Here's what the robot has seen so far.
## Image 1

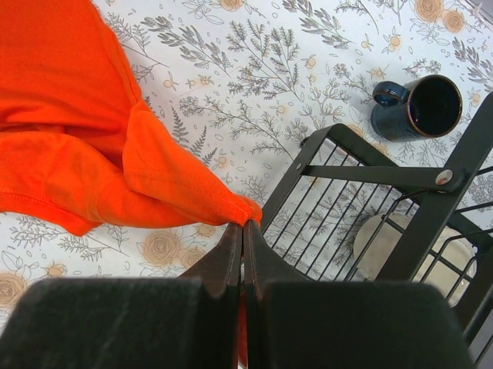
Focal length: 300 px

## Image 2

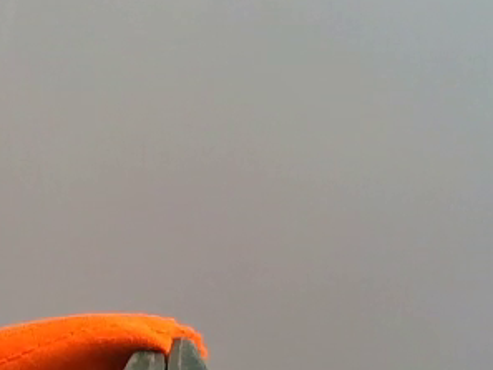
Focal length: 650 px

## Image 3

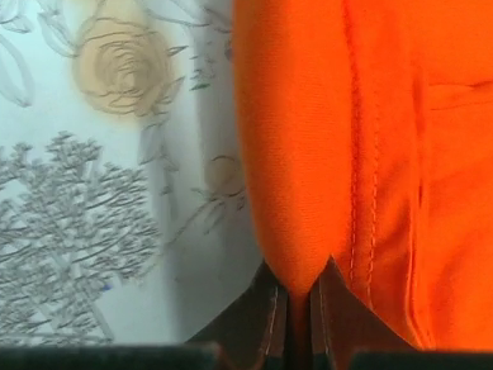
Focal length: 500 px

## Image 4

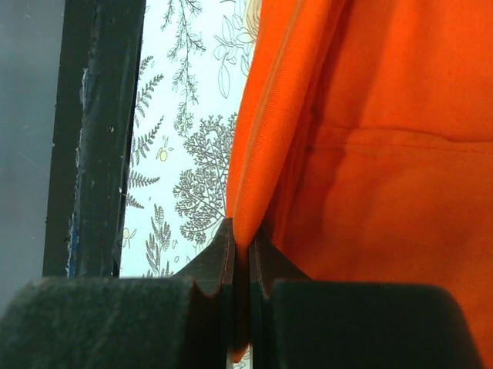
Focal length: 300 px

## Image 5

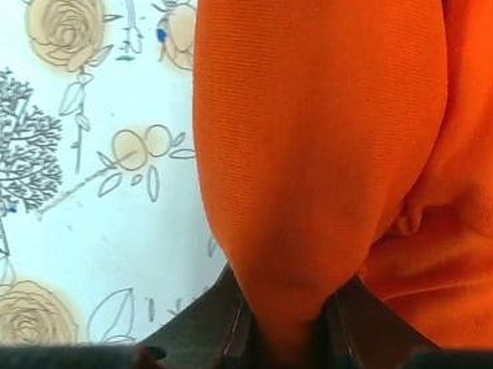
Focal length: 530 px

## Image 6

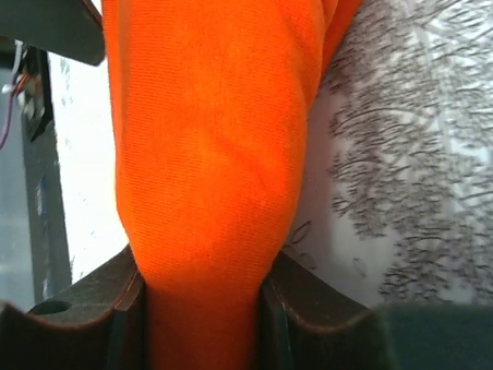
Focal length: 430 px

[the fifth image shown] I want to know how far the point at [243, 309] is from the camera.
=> That's 3.8 in.
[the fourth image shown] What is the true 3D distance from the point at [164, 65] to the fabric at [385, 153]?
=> Around 6.3 in.
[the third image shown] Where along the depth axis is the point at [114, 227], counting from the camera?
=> Looks like 5.9 in.
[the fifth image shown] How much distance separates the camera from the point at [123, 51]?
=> It's about 6.4 in away.
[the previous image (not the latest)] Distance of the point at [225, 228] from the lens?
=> It's 3.7 in away.
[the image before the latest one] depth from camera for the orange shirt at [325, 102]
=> I'd estimate 3.5 in.
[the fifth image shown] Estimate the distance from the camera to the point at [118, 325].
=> The camera is 7.1 in from the point at [118, 325].
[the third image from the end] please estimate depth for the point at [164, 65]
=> I'd say 8.3 in.
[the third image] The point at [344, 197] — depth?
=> I'd say 5.6 in.
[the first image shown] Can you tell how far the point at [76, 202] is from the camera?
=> Estimated at 11.0 in.
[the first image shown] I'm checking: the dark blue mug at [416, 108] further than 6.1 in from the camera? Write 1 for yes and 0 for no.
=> 1
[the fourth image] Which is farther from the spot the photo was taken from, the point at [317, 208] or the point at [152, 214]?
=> The point at [152, 214] is the farther one.
